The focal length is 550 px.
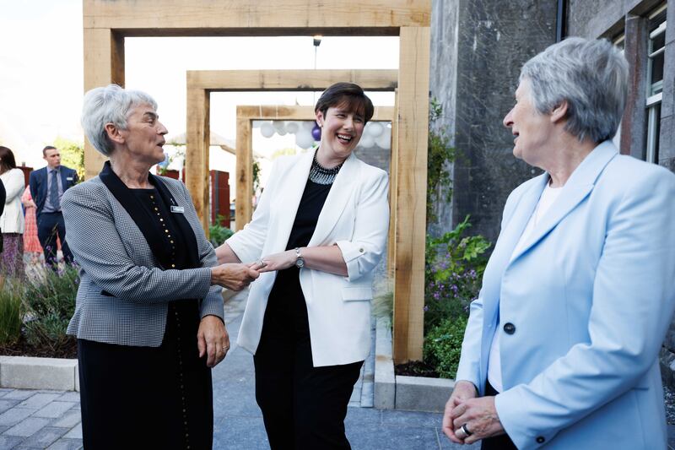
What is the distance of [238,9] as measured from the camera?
13.8 ft

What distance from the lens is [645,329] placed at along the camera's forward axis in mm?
1217

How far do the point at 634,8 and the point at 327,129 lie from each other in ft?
13.0

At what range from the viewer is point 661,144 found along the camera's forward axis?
4.37 metres

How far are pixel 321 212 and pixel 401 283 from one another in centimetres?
213

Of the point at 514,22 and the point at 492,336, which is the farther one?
the point at 514,22

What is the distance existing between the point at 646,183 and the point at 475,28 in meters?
8.13

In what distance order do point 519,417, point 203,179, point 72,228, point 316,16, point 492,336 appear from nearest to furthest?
point 519,417
point 492,336
point 72,228
point 316,16
point 203,179

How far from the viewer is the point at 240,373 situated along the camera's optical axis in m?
4.85

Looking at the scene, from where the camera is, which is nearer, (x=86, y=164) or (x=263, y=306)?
(x=263, y=306)

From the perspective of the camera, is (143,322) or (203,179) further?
(203,179)

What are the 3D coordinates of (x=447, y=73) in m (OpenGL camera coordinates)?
(1.99, 2.72, -9.83)

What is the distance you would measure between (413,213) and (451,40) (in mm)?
6158

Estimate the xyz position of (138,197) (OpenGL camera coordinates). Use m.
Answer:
(-0.82, 0.11, -2.24)

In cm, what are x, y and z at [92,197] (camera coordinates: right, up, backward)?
(-93, 10, -206)

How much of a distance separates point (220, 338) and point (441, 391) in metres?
2.18

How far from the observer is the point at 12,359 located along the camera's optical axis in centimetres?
430

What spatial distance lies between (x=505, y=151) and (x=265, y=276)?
712 cm

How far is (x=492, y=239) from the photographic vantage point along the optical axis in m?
8.77

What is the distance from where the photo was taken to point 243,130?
11445mm

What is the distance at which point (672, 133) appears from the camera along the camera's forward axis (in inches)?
162

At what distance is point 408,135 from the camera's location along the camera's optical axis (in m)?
4.27

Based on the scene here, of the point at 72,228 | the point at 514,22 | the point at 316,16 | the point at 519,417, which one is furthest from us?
the point at 514,22
